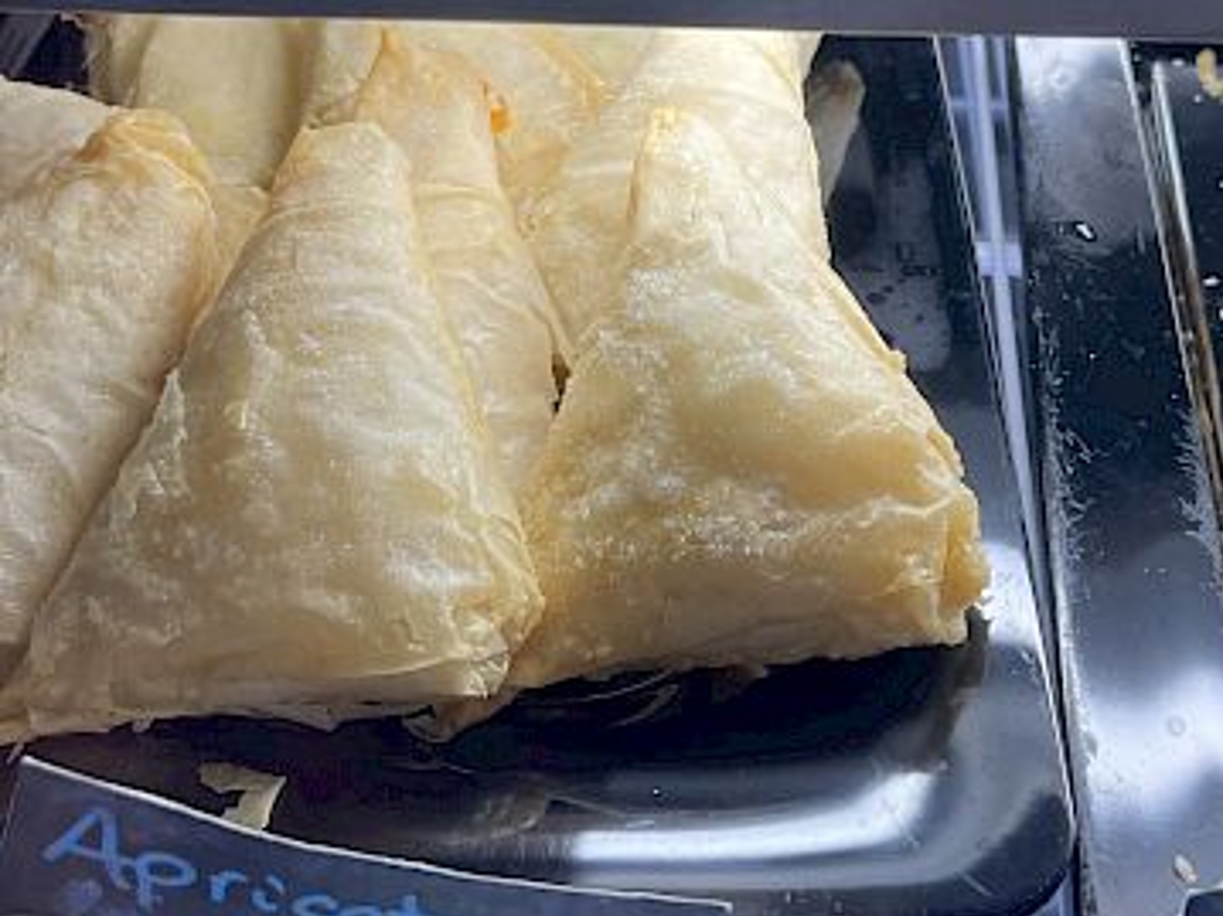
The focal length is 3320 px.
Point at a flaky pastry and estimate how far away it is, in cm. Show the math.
Location: (740, 454)
Edges: (679, 114), (775, 658)
Apparent span = sqrt((775 - 679)^2 + (658 - 114)^2) = 552 px
Real span ≈ 12.0 cm
Distance from the camera = focal length * real span / apparent span = 3320 * 12.0 / 552 = 72.2 cm
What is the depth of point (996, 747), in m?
0.71
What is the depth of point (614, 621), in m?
0.71
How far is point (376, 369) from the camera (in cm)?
70.1
